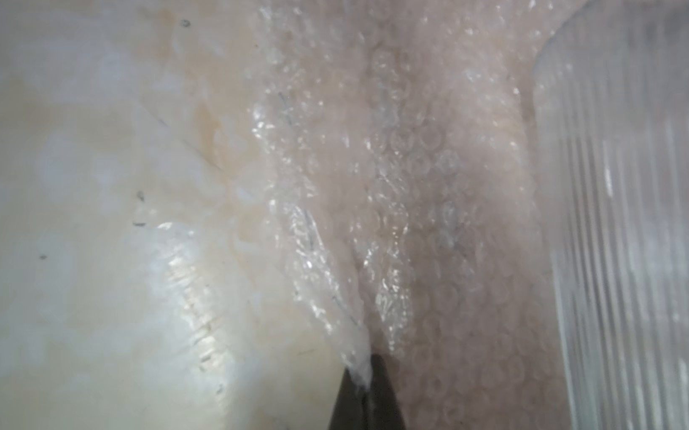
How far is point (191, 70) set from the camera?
0.104 meters

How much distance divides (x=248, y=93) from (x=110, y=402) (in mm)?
101

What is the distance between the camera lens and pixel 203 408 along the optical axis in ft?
0.297

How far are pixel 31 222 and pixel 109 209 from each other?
21 millimetres

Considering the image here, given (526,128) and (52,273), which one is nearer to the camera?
(52,273)

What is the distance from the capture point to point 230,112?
0.103m

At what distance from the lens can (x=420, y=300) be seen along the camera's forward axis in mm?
102

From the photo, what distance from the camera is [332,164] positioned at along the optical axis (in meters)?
0.102

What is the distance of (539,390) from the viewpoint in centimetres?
10.4

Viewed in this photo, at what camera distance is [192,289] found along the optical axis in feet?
0.310

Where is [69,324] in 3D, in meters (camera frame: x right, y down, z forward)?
(-0.083, 0.031, 0.089)

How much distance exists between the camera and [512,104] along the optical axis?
4.38 inches

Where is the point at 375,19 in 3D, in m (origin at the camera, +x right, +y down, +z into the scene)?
(0.012, -0.068, 0.107)

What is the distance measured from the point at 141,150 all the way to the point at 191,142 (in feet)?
0.050

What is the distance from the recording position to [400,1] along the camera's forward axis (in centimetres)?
10.8

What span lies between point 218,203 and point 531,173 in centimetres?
12.0

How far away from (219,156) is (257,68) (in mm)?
33

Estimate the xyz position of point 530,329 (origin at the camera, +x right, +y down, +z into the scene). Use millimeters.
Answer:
(73, 42, 106)
